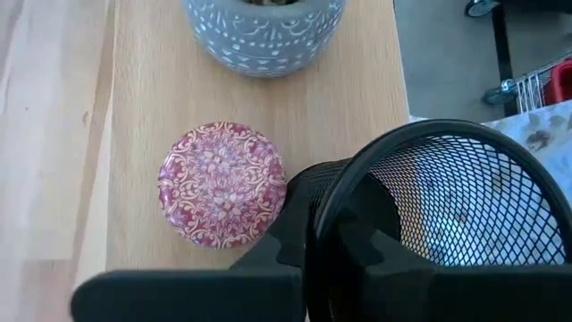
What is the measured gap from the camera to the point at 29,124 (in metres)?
0.304

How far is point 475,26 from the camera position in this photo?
125.5 centimetres

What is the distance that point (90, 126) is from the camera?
1.029ft

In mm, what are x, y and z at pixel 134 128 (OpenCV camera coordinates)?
(-168, -36, 321)

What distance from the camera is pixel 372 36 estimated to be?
392mm

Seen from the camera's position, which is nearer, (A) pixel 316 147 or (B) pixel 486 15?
(A) pixel 316 147

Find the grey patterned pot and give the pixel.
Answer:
(264, 32)

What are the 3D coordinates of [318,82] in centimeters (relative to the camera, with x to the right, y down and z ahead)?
(4.2, -9.9, 36.7)

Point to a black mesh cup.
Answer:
(447, 206)

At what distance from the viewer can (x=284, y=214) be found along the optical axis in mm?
89

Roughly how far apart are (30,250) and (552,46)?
6.156 feet

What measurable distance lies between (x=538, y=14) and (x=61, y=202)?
1866 mm

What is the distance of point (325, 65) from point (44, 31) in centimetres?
33.1

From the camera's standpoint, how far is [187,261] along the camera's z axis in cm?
30.4

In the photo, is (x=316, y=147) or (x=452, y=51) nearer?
(x=316, y=147)

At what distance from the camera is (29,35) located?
32.2 centimetres

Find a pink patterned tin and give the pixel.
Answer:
(222, 182)

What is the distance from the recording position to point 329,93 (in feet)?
1.202

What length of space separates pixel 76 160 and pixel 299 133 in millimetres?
246
